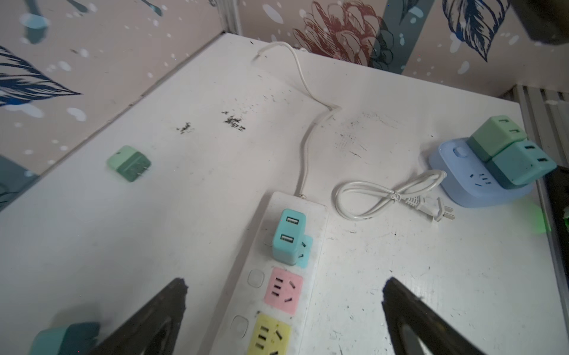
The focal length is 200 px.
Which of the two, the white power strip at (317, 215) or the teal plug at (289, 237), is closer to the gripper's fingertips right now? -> the teal plug
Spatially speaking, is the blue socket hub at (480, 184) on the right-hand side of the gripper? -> yes
